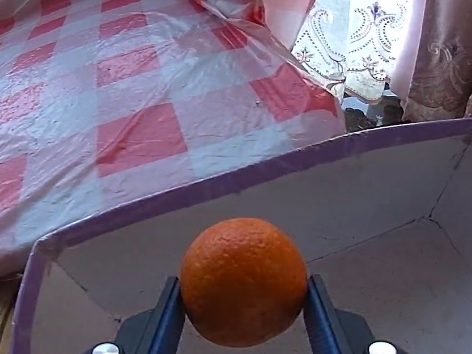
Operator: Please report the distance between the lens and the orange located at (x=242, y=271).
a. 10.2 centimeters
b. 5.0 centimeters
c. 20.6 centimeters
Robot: a
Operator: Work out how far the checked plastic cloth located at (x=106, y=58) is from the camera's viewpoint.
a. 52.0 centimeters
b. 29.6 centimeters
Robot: b
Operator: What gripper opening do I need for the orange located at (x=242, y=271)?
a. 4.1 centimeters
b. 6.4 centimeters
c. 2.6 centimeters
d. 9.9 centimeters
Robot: a
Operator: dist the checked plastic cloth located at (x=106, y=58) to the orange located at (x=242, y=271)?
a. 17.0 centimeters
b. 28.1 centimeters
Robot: b
